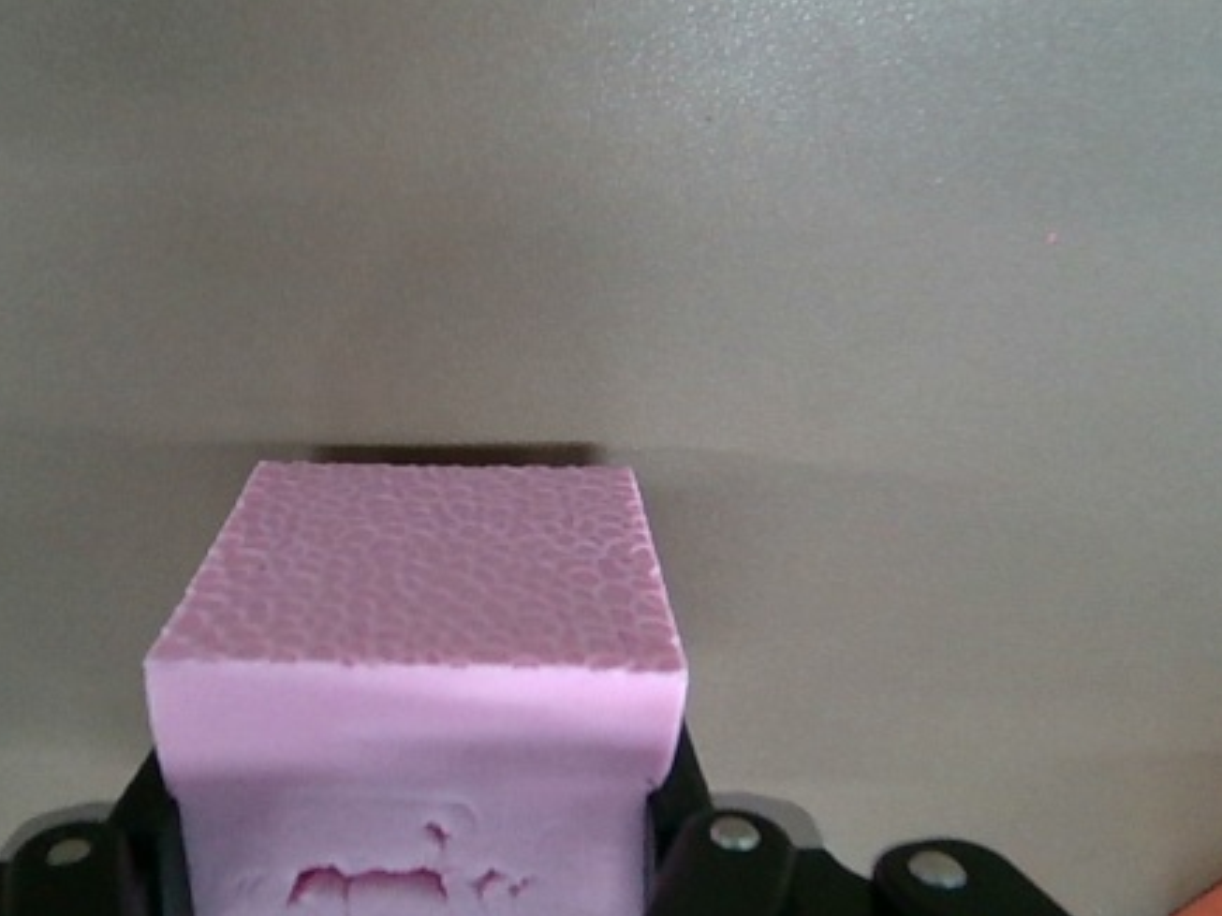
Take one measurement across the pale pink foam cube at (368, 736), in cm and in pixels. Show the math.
Real span ≈ 5.7 cm
Edge pixels: (155, 736), (675, 736)
Span in pixels = 675 - 155 = 520 px
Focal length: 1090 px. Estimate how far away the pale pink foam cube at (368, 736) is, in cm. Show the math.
Depth = focal length * real span / span in pixels = 1090 * 5.7 / 520 = 11.9 cm
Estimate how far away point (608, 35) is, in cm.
16.5
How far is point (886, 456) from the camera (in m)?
0.187
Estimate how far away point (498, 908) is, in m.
0.125
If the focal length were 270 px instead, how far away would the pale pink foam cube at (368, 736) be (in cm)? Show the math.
Depth = focal length * real span / span in pixels = 270 * 5.7 / 520 = 3.0 cm
